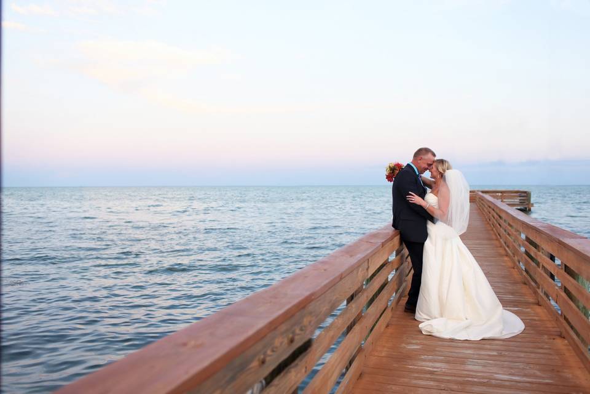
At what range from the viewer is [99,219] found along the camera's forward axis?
126ft

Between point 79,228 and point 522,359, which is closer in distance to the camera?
point 522,359

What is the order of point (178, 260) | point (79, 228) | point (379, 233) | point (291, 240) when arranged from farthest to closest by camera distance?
point (79, 228) > point (291, 240) > point (178, 260) > point (379, 233)

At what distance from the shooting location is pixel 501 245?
11.3 meters

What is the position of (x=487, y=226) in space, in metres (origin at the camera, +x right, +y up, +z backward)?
(6.29, -0.97, -15.54)

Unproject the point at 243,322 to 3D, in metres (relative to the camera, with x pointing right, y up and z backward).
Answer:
(-0.19, -0.45, -1.73)

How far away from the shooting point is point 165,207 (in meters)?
56.6

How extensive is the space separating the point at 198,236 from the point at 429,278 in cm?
2091

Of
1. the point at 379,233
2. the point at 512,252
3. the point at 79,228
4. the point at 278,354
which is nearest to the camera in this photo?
the point at 278,354

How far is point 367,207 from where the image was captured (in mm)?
51969

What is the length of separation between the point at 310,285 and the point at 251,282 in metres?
10.5

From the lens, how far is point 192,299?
11.1 meters

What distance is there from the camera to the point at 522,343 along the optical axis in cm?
445

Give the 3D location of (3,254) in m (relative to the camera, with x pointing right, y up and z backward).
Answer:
(-11.77, -2.32, -19.25)

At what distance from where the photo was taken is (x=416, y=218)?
5254mm

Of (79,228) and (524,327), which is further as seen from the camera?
(79,228)

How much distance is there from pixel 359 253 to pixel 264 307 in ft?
5.59

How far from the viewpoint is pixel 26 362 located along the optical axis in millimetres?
7336

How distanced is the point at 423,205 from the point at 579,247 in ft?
4.89

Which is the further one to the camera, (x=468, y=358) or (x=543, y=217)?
(x=543, y=217)

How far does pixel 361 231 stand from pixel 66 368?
20.2m

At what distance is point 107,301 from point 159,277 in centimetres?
299

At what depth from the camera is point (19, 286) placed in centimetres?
1275
